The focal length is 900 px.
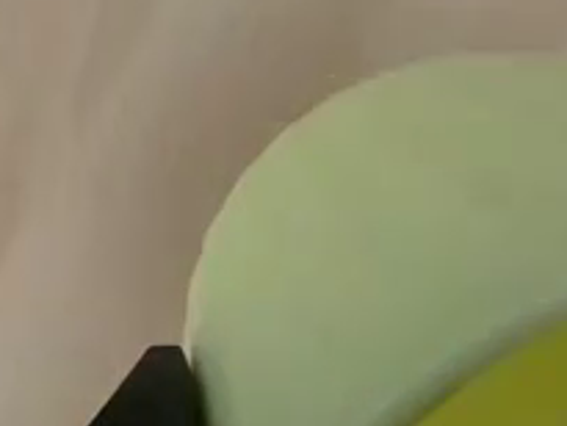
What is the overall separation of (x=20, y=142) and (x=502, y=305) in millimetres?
115

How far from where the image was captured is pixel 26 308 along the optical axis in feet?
0.542

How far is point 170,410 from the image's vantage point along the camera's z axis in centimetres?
8.3

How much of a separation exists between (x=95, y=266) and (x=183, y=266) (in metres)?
0.017

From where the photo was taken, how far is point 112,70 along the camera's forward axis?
0.524ft

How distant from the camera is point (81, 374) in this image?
0.550ft

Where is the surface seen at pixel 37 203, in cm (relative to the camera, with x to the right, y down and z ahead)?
(-4.6, -0.2, 16.2)

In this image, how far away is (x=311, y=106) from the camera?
16.2cm

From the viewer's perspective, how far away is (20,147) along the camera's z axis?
6.33 inches

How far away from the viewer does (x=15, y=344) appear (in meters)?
0.166

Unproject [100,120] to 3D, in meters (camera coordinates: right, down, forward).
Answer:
(-0.034, -0.017, 0.161)

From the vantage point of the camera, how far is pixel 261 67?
161 millimetres

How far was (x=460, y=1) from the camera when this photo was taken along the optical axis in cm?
16.1

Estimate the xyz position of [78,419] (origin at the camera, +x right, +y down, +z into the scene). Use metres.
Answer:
(-0.040, 0.040, 0.169)
